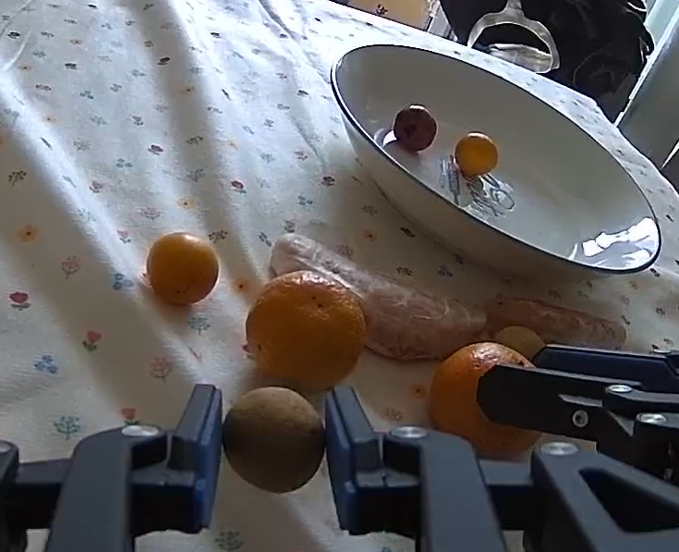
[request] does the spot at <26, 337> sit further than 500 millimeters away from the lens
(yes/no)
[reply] no
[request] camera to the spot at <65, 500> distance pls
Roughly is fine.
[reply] roughly 78 millimeters
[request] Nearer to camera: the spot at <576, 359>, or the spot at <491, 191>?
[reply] the spot at <576, 359>
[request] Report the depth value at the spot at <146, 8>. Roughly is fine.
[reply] roughly 411 millimeters
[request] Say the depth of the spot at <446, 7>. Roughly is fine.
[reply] roughly 1283 millimeters
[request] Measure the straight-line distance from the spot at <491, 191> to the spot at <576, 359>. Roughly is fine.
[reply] roughly 183 millimeters
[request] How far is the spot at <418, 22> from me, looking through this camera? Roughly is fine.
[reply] roughly 2451 millimeters
